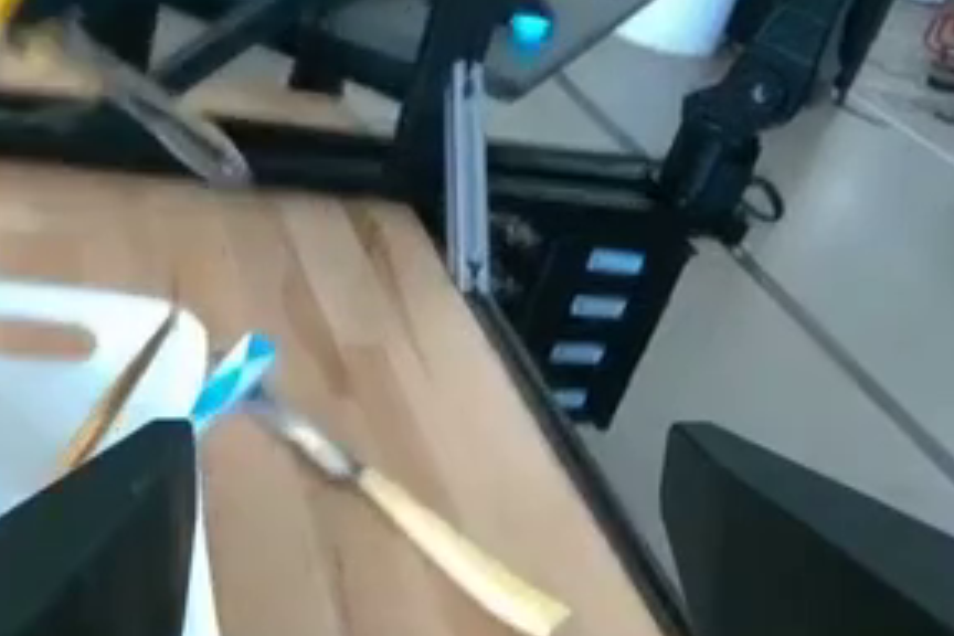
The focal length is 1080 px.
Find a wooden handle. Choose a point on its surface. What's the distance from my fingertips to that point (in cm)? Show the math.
Where the fingertips would meet: pixel (437, 466), depth: about 11.0 cm
Wooden handle: pixel (515, 601), depth: about 42.9 cm
Ahead = object depth - fingertip depth = 42.9 - 11.0 = 31.9 cm
Right of the fingertips: about 6.1 cm
Down from the fingertips: about 11.0 cm
Total distance = sqrt(ahead^2 + right^2 + down^2) = sqrt(31.9^2 + 6.1^2 + 11.0^2) = 34.3 cm
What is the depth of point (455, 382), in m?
0.58
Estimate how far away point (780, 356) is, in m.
2.59
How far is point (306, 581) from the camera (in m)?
0.43
